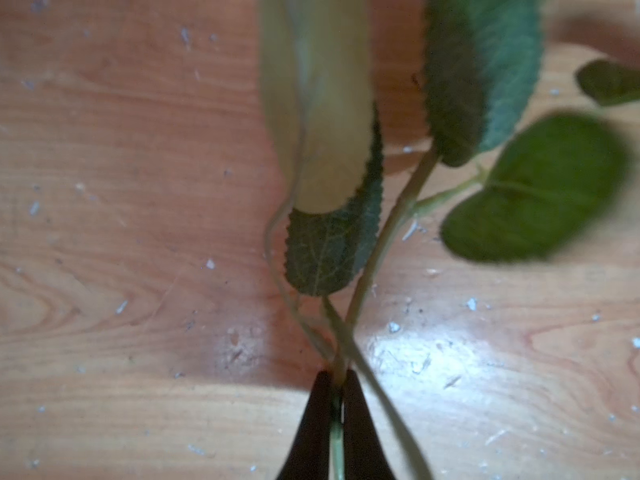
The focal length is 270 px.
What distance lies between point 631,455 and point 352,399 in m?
0.124

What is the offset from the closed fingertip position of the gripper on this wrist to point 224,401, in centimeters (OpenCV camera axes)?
(-3.9, 0.7, 0.6)

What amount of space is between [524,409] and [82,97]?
175 millimetres

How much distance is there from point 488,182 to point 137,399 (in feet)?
0.453

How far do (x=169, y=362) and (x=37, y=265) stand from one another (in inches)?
1.96

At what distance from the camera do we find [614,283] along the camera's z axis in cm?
8.6

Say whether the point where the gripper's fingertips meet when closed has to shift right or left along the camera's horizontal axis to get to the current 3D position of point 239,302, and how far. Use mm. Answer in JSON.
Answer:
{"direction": "left", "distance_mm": 31}

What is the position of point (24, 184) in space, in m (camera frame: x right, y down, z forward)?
(-0.087, -0.016, 0.085)

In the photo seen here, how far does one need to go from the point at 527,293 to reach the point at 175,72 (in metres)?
0.126

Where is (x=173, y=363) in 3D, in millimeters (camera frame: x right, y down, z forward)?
(-51, 40, 98)

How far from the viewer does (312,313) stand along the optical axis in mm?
92

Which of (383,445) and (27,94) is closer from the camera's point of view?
(27,94)

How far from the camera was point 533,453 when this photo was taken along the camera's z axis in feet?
0.342

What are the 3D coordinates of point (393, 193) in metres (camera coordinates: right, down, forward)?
(0.023, -0.014, 0.081)

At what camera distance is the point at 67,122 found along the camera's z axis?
3.14 inches

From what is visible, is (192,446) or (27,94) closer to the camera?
(27,94)

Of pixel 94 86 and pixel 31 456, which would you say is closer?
pixel 94 86

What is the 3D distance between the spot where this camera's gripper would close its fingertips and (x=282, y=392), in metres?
0.019

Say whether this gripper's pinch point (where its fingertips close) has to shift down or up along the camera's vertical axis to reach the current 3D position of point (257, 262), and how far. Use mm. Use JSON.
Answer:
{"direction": "up", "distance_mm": 41}

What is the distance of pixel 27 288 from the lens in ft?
0.305

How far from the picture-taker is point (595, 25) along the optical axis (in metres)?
0.068

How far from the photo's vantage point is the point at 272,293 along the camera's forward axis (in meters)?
0.091

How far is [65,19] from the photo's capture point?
0.073 meters

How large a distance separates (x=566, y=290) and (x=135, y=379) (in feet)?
0.499

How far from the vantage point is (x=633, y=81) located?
0.069 m
